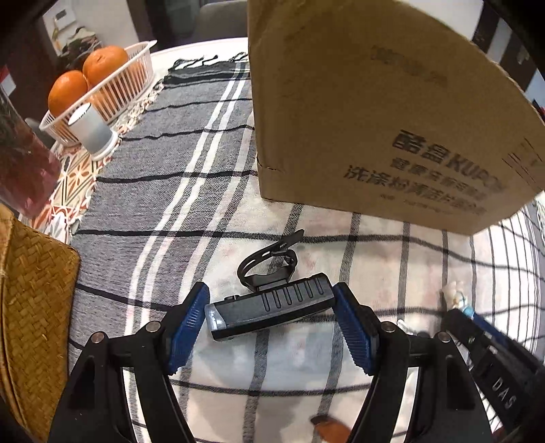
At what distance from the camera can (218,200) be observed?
0.167 m

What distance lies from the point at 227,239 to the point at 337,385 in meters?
0.137

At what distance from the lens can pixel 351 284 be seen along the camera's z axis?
0.142m

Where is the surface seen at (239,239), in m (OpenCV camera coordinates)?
(-0.023, 0.005, 0.155)

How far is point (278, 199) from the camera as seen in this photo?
16.1cm

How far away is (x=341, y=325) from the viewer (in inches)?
3.85

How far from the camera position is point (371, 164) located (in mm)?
101

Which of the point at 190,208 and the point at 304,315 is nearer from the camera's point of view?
the point at 304,315

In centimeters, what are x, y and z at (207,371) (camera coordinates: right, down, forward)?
(-4.4, 9.9, 12.0)

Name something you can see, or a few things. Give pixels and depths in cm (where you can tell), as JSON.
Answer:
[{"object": "woven mat", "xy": [31, 303]}, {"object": "tall cardboard box", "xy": [375, 112], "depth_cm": 6.9}, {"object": "dark red jar", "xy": [24, 174]}, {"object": "black bike light", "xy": [273, 307], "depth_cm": 10.3}, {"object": "small white cup", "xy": [92, 131]}]

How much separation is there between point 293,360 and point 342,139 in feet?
0.452

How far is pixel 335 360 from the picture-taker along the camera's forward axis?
0.122 meters

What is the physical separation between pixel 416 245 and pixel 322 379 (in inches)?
5.27

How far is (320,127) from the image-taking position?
3.35 inches

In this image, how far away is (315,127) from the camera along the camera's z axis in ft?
0.282

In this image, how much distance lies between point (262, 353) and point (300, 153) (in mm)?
128

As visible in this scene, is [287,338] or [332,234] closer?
[287,338]

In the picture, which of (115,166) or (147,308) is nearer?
(147,308)
